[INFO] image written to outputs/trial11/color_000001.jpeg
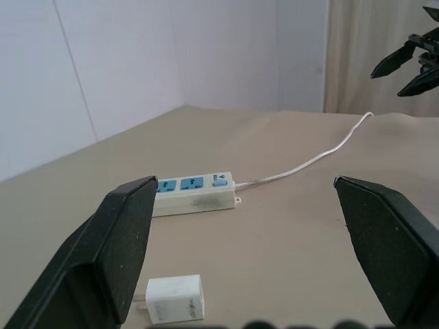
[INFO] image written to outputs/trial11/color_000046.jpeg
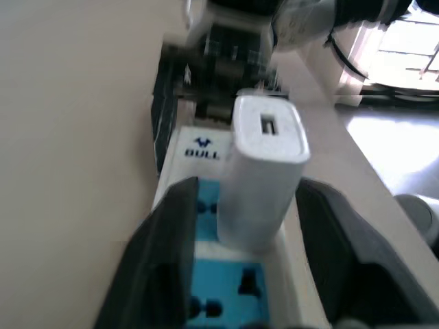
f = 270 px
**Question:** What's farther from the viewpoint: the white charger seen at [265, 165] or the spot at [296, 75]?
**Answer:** I'd go with the spot at [296, 75].

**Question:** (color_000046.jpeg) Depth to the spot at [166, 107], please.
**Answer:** I'd estimate 15.7 cm.

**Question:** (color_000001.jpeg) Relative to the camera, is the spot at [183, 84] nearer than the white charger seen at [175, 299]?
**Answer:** no

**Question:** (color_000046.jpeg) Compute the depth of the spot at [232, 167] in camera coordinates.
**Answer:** The depth is 8.6 cm.

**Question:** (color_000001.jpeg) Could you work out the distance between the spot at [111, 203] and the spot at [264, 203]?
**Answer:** My estimate is 31.3 cm.

